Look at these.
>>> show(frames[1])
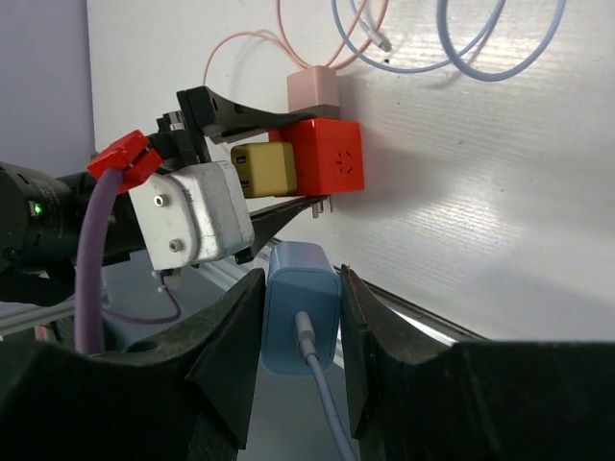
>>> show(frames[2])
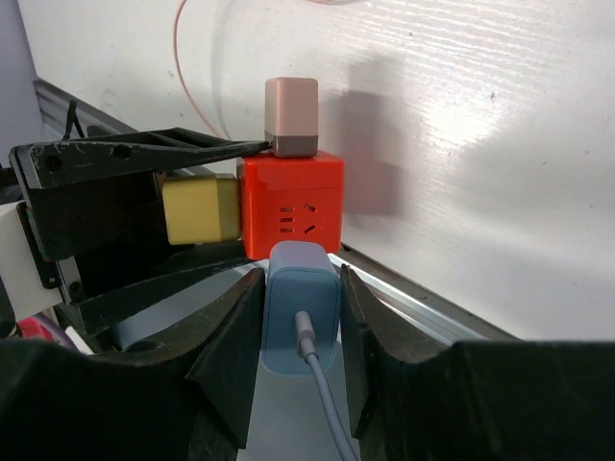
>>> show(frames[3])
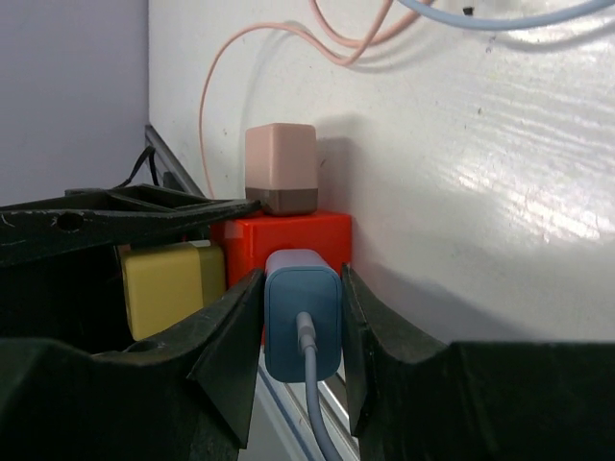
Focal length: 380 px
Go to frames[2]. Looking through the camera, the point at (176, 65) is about 0.371 meters away.
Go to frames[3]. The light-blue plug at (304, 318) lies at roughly 0.128 meters from the camera.
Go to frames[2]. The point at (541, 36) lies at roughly 0.180 meters from the camera.
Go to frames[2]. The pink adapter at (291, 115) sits 0.213 meters from the camera.
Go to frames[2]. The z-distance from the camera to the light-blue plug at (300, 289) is 0.131 meters.
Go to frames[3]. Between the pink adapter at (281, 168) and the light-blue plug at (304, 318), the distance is 0.076 meters.
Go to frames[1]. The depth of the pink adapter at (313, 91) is 0.304 meters.
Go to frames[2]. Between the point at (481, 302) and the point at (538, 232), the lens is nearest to the point at (538, 232).
